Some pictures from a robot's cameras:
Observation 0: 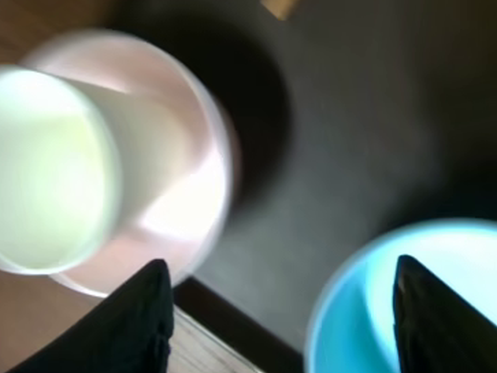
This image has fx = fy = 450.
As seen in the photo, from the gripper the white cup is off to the left.
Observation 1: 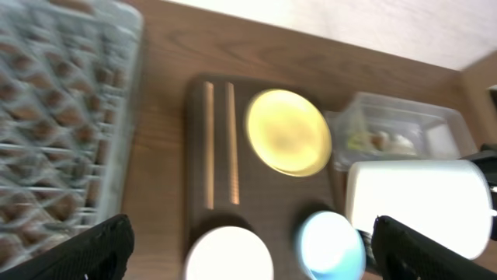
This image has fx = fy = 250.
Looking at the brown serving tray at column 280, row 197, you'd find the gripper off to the left in this shot.
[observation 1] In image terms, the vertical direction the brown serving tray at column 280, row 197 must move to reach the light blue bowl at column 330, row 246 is down.
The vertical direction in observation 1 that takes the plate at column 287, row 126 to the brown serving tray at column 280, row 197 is down.
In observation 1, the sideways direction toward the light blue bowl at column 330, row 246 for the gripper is right.
